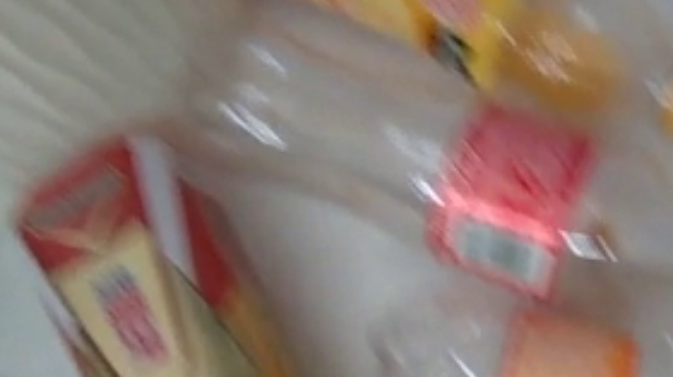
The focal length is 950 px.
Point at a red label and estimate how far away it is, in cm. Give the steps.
Location: (517, 174)
Endpoints: (480, 275), (539, 118)
Size in the image = sqrt((539 - 480)^2 + (275 - 118)^2) = 168 px
Real size: about 5.8 cm
Distance from the camera = focal length * real size / size in the image = 950 * 5.8 / 168 = 32.8 cm
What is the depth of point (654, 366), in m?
0.336
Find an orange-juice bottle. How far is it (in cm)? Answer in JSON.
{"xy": [527, 20], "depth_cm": 34.1}
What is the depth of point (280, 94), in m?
0.405
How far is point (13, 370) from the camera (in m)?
0.389
